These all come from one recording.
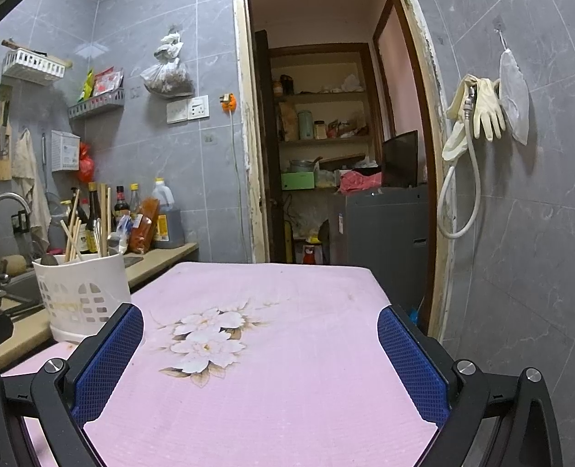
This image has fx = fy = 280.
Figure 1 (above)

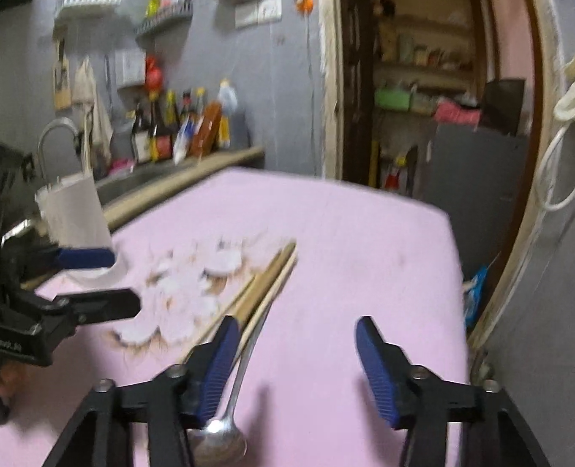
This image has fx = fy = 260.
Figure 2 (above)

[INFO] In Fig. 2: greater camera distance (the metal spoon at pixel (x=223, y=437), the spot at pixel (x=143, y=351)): the spot at pixel (x=143, y=351)
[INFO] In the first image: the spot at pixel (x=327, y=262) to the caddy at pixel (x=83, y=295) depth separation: 65.4 in
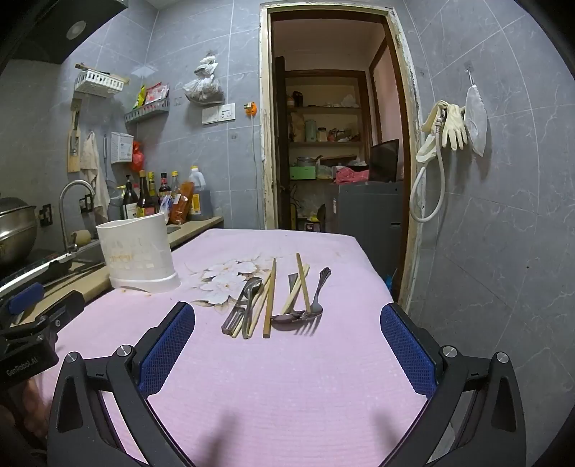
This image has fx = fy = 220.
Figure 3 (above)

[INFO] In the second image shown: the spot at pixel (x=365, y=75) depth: 52.5 in
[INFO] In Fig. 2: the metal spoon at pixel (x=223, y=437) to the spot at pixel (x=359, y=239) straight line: 10.1 in
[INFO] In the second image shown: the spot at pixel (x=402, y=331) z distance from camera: 7.1 in
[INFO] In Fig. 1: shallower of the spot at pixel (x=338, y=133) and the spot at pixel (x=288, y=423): the spot at pixel (x=288, y=423)
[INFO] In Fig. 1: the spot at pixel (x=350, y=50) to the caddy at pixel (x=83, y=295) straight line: 96.1 in
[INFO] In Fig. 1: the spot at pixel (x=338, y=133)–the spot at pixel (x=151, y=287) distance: 78.6 in
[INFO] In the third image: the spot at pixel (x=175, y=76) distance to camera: 33.5 in
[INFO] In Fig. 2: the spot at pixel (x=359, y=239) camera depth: 12.1 in
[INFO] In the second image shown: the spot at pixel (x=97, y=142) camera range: 27.6 in
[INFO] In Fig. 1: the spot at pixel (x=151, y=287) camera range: 21.4 in
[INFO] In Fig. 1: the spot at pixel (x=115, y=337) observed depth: 3.1 in
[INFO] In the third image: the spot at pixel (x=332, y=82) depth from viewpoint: 74.0 in
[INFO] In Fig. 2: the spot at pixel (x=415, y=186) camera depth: 53.8 in
